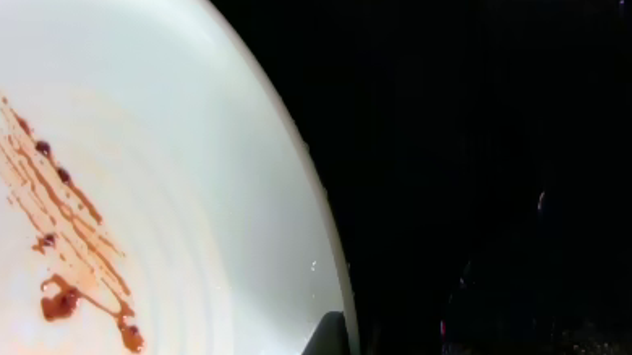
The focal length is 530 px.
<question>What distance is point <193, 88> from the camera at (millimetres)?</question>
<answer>107 mm</answer>
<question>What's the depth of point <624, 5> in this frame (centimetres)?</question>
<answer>8.4 cm</answer>
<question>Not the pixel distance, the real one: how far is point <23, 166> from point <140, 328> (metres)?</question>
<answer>0.050 m</answer>
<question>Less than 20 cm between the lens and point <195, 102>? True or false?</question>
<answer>true</answer>
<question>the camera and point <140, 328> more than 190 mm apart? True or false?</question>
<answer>false</answer>
